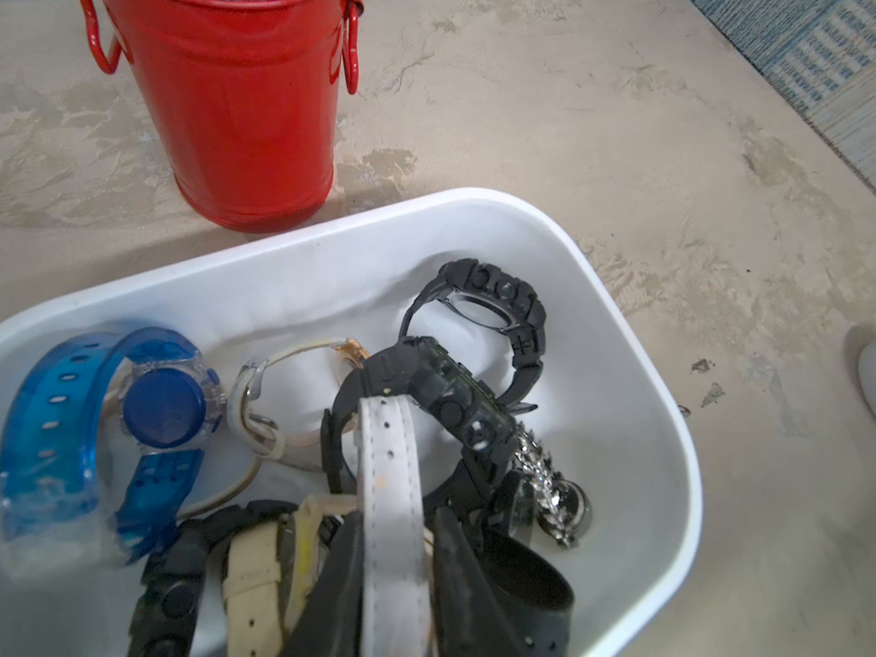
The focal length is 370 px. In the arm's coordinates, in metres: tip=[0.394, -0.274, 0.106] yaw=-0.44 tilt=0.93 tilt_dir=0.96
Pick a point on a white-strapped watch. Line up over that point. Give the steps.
White-strapped watch: pixel (388, 482)
Spot straight below the gripper: (402, 525)
Error right in the image ≈ -0.006 m
Error up in the image ≈ 0.009 m
Image right, in the arm's axes = (cos(yaw), sin(yaw)) = (cos(-0.44), sin(-0.44)) = (0.905, -0.426)
Image up, in the arm's axes = (-sin(yaw), cos(yaw)) = (0.426, 0.905)
Move = error right · image right + error up · image up = -0.006 · (0.905, -0.426) + 0.009 · (0.426, 0.905) = (-0.002, 0.011) m
New position = tip + move = (0.394, -0.274) + (-0.002, 0.011) = (0.392, -0.263) m
Distance to move = √((-0.002)² + 0.011²) = 0.011 m
Already lined up (within 0.02 m)? 0.011 < 0.02, so yes
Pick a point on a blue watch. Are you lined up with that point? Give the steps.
Blue watch: pixel (165, 401)
Spot straight below the gripper: (402, 525)
Error right in the image ≈ -0.081 m
Error up in the image ≈ 0.038 m
Image right, in the arm's axes = (cos(yaw), sin(yaw)) = (cos(-0.44), sin(-0.44)) = (0.905, -0.426)
Image up, in the arm's axes = (-sin(yaw), cos(yaw)) = (0.426, 0.905)
Move = error right · image right + error up · image up = -0.081 · (0.905, -0.426) + 0.038 · (0.426, 0.905) = (-0.057, 0.069) m
New position = tip + move = (0.394, -0.274) + (-0.057, 0.069) = (0.337, -0.205) m
Distance to move = √((-0.057)² + 0.069²) = 0.089 m
Lined up (within 0.02 m)? 0.089 ≥ 0.02, so no
